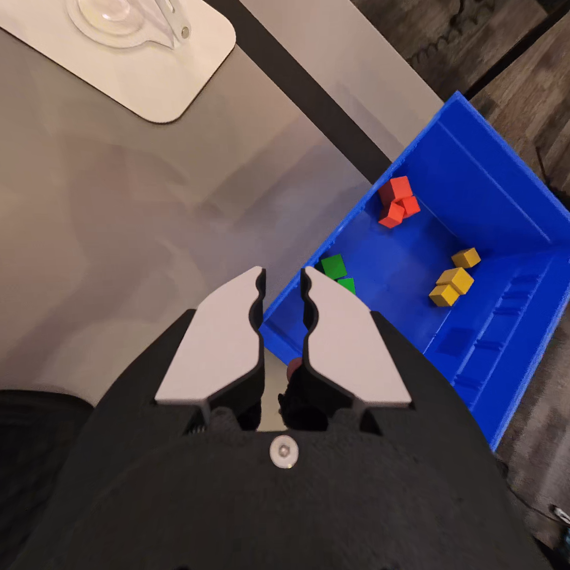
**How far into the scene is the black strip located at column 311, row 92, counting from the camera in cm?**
Depth: 31.1cm.

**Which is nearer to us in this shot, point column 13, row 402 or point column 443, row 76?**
Point column 13, row 402 is nearer.

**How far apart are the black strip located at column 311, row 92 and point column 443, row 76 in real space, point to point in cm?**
Just about 213.6cm.

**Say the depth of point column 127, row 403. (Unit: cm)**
6.2cm from the camera.

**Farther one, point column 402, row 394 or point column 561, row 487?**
The farther one is point column 561, row 487.

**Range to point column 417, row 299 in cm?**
Around 31.0cm.

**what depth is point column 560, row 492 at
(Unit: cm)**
It's roughly 154.8cm from the lens.

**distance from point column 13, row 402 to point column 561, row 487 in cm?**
Roughly 271.9cm in a straight line.

